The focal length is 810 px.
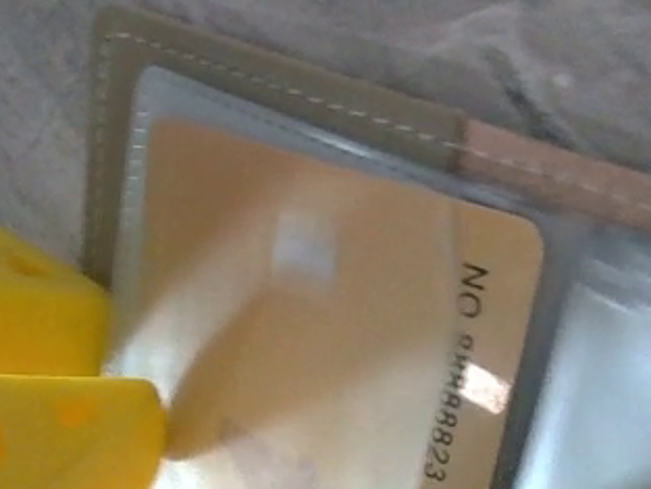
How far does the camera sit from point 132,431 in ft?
0.330

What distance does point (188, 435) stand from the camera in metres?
0.114

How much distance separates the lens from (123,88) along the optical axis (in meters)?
0.122

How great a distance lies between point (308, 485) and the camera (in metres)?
0.101

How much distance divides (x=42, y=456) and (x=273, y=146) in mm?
45

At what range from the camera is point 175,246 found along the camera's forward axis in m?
0.114

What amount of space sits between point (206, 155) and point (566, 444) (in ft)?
0.195

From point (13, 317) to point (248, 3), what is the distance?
0.052 meters

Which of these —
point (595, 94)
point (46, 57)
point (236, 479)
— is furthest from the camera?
point (46, 57)

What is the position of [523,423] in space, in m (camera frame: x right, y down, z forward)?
(0.021, 0.019, 0.084)

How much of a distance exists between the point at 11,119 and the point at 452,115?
0.263 ft

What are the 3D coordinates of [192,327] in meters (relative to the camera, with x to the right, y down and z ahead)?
(-0.018, 0.011, 0.112)

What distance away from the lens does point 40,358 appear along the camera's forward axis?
0.119 meters

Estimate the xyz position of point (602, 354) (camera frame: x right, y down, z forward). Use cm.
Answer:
(2.8, 1.1, 7.9)

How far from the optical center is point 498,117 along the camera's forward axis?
8.8 cm

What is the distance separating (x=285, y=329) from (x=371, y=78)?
32 millimetres

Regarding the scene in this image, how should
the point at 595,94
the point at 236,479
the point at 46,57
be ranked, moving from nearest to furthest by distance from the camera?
1. the point at 595,94
2. the point at 236,479
3. the point at 46,57

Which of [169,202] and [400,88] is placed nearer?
[400,88]

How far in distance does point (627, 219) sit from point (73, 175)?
86mm

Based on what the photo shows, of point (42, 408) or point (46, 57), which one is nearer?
point (42, 408)

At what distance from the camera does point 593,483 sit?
0.259 ft

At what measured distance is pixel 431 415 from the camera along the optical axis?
89 millimetres

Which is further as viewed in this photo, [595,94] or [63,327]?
[63,327]
